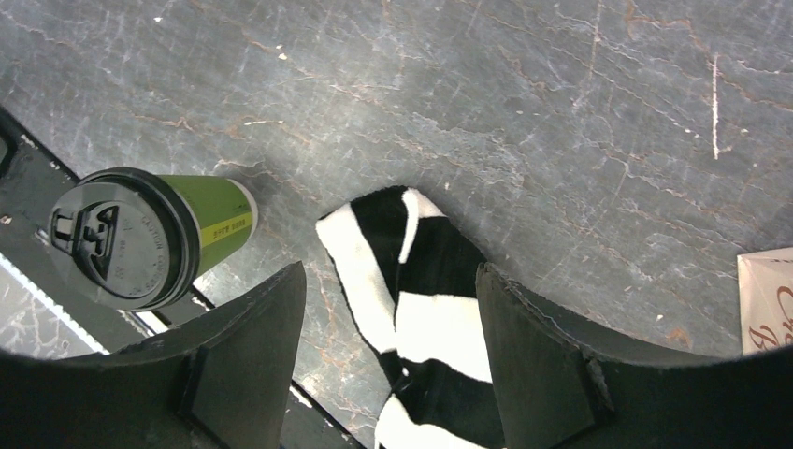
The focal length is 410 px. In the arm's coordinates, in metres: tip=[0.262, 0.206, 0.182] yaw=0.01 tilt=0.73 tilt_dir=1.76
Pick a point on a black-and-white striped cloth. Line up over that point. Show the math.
Black-and-white striped cloth: pixel (406, 259)
Where the gripper would land: (423, 215)
Gap right in the picture ≈ -0.011 m
Gap up in the picture ≈ -0.031 m
Picture right, in the arm's axes = (cos(yaw), sin(yaw)) = (cos(0.01), sin(0.01)) = (1.000, 0.010)
Picture up, in the arm's axes = (-sin(yaw), cos(yaw)) = (-0.010, 1.000)
Move = gap right × picture right + gap up × picture up = -0.011 × (1.000, 0.010) + (-0.031) × (-0.010, 1.000) = (-0.011, -0.031) m
Target = tip + move = (0.262, 0.206) + (-0.011, -0.031) = (0.251, 0.175) m
Length of the move = √((-0.011)² + (-0.031)²) = 0.033 m
Lined up before the move (within 0.02 m)? 0.033 ≥ 0.02, so no
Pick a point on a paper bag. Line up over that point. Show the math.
Paper bag: pixel (764, 267)
Where the gripper would land: (423, 215)
Gap right in the picture ≈ 0.225 m
Gap up in the picture ≈ -0.030 m
Picture right, in the arm's axes = (cos(yaw), sin(yaw)) = (cos(0.01), sin(0.01)) = (1.000, 0.010)
Picture up, in the arm's axes = (-sin(yaw), cos(yaw)) = (-0.010, 1.000)
Move = gap right × picture right + gap up × picture up = 0.225 × (1.000, 0.010) + (-0.030) × (-0.010, 1.000) = (0.225, -0.028) m
Target = tip + move = (0.262, 0.206) + (0.225, -0.028) = (0.487, 0.178) m
Length of the move = √(0.225² + (-0.028)²) = 0.227 m
Lined up before the move (within 0.02 m)? 0.227 ≥ 0.02, so no
